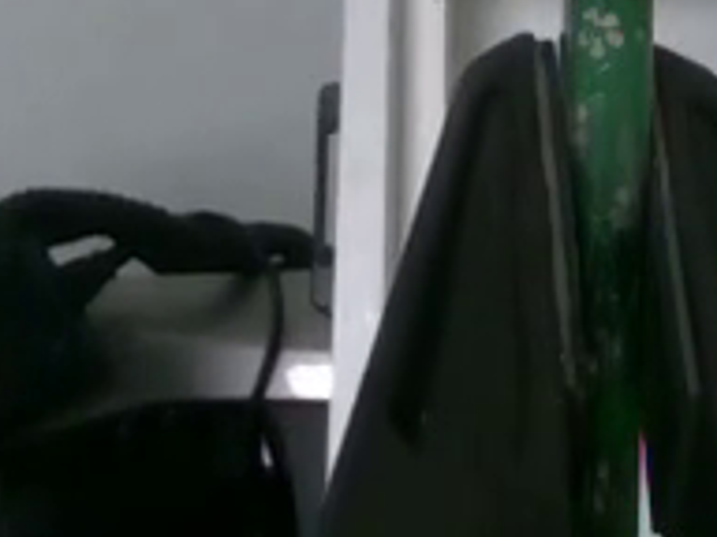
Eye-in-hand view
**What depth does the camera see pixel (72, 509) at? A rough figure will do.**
Approximately 750 mm

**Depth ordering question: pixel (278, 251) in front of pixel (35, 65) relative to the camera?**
Yes

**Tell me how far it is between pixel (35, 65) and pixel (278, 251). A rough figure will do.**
Approximately 405 mm

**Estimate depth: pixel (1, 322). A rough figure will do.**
Approximately 722 mm

